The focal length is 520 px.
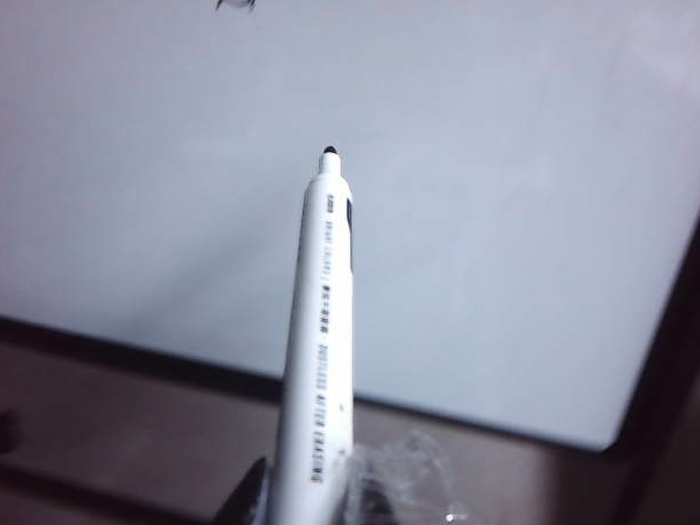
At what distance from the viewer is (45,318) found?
0.62 meters

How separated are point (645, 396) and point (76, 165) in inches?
21.41

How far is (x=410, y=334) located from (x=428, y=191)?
0.476ft

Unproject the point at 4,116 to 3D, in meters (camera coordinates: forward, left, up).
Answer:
(0.479, 0.310, 0.131)

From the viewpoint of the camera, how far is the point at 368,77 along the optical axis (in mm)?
375

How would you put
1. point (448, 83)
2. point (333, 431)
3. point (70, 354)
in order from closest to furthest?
1. point (333, 431)
2. point (448, 83)
3. point (70, 354)

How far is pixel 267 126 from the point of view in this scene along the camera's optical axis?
1.362 ft

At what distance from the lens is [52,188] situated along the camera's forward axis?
50.9 cm

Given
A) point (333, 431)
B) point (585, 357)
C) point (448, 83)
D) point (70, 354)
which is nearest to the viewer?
point (333, 431)

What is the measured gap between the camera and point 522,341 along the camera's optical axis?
1.490 feet

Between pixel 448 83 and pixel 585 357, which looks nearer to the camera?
pixel 448 83

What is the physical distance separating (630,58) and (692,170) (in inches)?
3.49

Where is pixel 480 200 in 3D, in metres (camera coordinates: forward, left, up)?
(0.399, -0.100, 0.047)

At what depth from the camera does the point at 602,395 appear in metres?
0.46

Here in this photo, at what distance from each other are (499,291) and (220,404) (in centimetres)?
33.7

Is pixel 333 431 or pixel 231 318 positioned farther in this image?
pixel 231 318

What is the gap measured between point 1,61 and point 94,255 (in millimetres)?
190

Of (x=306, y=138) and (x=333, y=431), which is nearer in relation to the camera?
(x=333, y=431)

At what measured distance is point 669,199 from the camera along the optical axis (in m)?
0.36

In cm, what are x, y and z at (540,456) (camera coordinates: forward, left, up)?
(51.9, -19.0, -19.3)

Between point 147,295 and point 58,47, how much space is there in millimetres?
242

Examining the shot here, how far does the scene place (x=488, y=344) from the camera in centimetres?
46.6

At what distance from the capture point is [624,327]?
1.379ft
